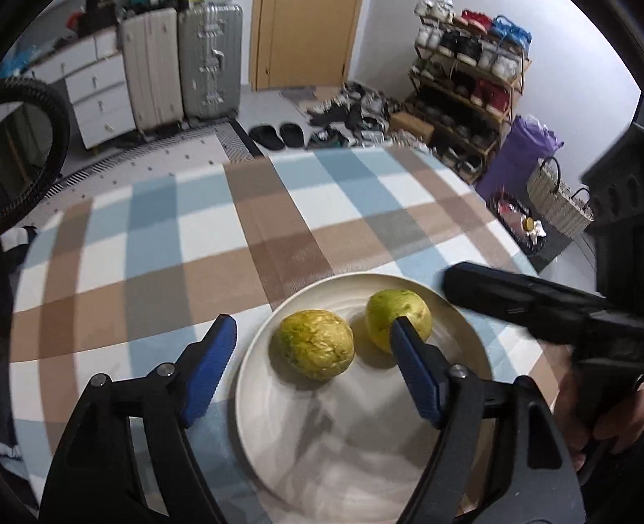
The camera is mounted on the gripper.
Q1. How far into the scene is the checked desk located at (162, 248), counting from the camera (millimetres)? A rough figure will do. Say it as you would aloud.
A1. Two hundred forty-three millimetres

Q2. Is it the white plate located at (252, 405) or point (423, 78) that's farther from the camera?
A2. Point (423, 78)

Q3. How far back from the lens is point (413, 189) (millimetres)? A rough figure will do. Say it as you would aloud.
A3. Three hundred seventy-two millimetres

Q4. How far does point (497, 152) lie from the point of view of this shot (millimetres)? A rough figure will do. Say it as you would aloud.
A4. One thousand one hundred forty-four millimetres

